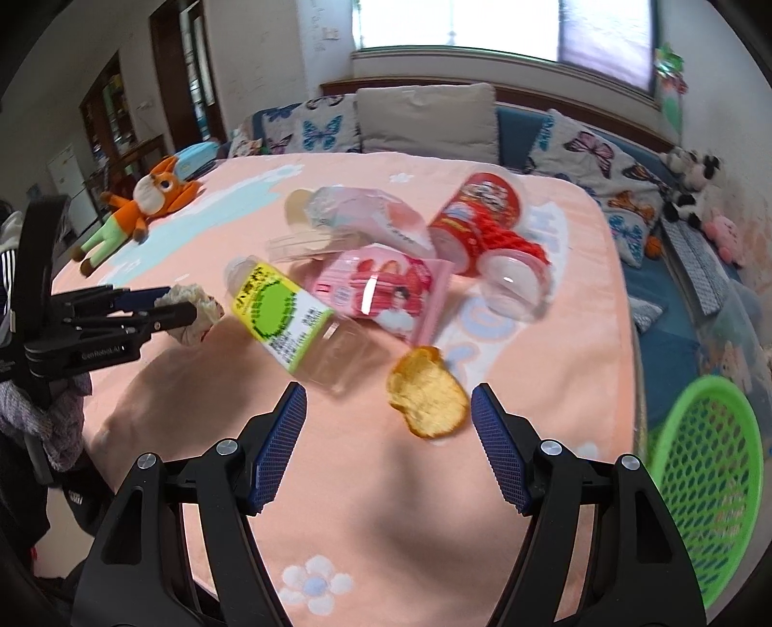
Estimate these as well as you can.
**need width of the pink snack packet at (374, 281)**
0.059 meters

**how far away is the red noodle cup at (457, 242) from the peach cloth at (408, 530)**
0.230 meters

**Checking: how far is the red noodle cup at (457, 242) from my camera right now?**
0.258 meters

